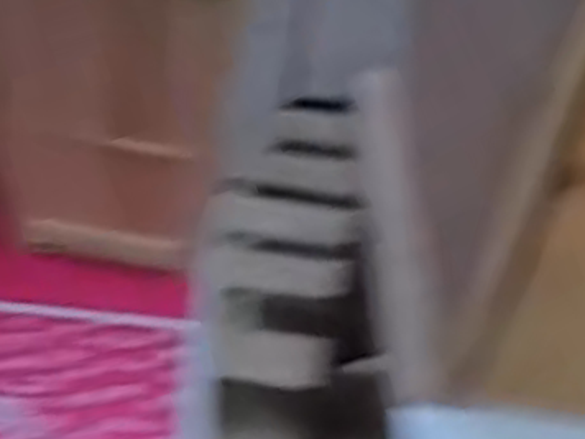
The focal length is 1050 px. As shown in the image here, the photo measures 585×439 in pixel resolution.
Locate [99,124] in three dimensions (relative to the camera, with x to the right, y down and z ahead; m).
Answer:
(-0.183, -0.090, 0.980)

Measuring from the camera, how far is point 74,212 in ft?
3.50

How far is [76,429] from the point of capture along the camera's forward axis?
0.95 m

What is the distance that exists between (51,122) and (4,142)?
5.3cm

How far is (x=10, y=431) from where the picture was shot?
0.93 m

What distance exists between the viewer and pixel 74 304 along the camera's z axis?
1.07 meters

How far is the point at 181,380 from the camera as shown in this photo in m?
1.01

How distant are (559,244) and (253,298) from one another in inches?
39.89

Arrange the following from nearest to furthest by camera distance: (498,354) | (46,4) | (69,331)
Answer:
(498,354) < (46,4) < (69,331)

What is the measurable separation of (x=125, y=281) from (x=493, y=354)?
0.53 m

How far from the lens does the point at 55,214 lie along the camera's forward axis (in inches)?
41.90

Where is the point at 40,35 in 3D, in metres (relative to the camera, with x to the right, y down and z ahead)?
(-0.224, -0.164, 0.911)

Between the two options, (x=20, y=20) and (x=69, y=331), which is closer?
(x=20, y=20)

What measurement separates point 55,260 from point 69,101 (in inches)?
8.40

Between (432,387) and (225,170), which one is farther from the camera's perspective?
(225,170)

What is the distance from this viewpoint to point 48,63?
3.076 feet

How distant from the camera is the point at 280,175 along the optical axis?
67.21 inches

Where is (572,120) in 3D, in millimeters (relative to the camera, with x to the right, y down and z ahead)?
(141, -51, 551)

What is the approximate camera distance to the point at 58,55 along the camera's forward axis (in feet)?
3.04

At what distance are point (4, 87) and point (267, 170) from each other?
79.4 cm

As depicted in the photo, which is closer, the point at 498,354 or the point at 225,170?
the point at 498,354

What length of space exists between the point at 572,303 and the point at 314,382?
0.86 meters

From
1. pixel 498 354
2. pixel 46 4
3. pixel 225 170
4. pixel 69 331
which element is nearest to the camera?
pixel 498 354
